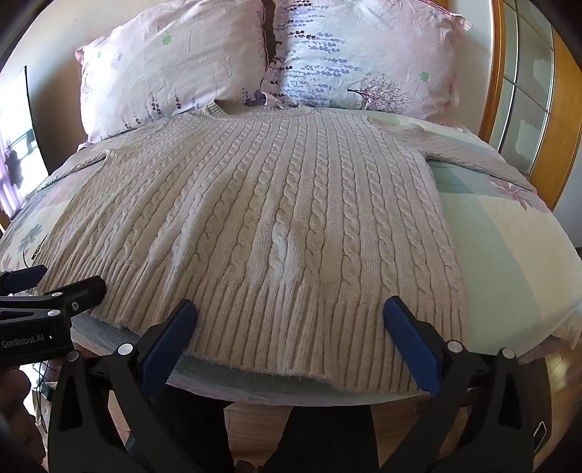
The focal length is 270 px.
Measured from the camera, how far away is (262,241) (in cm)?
13.3

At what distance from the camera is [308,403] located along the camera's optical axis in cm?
10.8

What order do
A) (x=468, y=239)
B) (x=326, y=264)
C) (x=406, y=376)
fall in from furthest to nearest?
1. (x=468, y=239)
2. (x=326, y=264)
3. (x=406, y=376)

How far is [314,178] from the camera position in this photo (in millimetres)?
177

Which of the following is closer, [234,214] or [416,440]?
[416,440]

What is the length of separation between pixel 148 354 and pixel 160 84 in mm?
498

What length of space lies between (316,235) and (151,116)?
0.461 meters

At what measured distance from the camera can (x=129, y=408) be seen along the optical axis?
0.043m

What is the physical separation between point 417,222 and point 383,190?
0.036 metres

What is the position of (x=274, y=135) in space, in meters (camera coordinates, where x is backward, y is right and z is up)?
(-0.237, -0.023, 0.116)

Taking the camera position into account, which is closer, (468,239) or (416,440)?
(416,440)

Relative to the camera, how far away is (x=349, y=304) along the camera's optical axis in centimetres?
11.4

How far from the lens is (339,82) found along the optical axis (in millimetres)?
390

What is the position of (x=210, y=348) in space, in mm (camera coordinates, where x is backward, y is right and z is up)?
(-94, -35, -37)

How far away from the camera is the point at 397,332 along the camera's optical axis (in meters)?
0.092

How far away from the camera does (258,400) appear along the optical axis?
0.351 feet

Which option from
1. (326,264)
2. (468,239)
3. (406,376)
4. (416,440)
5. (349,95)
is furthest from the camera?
(349,95)

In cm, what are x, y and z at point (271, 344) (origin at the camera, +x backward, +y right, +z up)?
(-9.7, -1.1, -3.6)

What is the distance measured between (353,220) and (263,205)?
0.176 ft

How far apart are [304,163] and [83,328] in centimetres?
18.8

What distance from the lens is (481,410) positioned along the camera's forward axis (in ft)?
0.149

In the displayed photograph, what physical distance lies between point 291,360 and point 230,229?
7.9 centimetres

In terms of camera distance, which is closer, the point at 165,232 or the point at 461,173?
the point at 165,232
